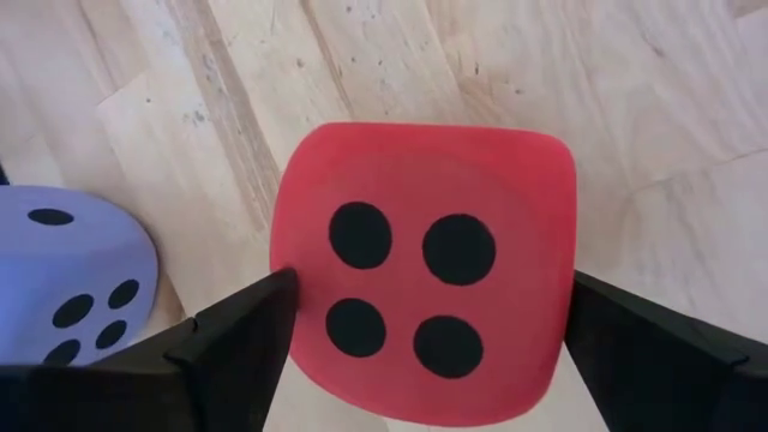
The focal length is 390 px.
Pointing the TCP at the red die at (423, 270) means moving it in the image up.
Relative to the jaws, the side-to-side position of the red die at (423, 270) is 0.2 centimetres to the left.
